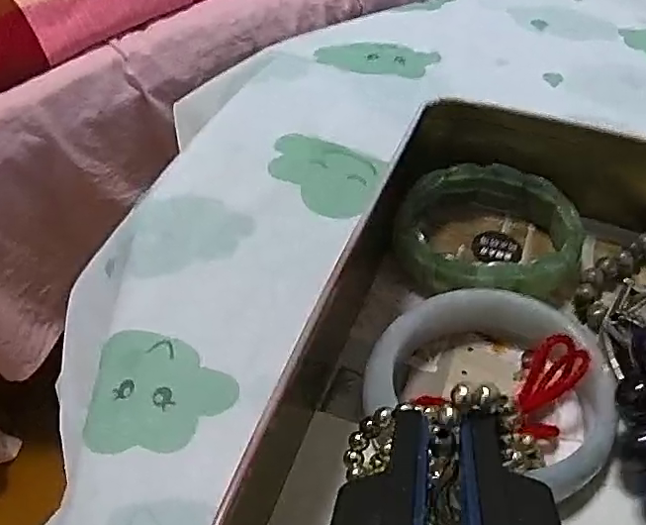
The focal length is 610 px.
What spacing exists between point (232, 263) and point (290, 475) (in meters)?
0.086

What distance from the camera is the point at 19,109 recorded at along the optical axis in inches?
25.03

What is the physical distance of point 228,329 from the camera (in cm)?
19.7

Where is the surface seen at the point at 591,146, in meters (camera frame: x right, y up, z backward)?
(0.095, 0.043, -0.201)

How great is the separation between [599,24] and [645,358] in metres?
0.274

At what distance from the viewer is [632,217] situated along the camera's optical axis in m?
0.213

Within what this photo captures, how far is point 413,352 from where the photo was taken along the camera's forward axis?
6.98 inches

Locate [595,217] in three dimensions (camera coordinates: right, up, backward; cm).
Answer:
(10.5, 1.8, -22.0)

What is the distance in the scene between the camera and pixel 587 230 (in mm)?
218

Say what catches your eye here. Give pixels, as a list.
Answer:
- metal tin [311,369]
- red cord [552,369]
- gold bead bracelet [464,397]
- white bangle [405,340]
- green bangle [488,238]

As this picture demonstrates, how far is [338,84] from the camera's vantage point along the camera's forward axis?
29.1 centimetres

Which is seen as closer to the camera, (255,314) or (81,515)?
(81,515)

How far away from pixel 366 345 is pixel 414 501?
9.9 cm

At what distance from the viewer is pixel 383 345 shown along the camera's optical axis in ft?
0.558

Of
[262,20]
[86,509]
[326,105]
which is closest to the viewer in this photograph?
[86,509]

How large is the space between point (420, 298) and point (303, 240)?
50 mm

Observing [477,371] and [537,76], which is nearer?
[477,371]

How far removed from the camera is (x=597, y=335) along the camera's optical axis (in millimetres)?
177
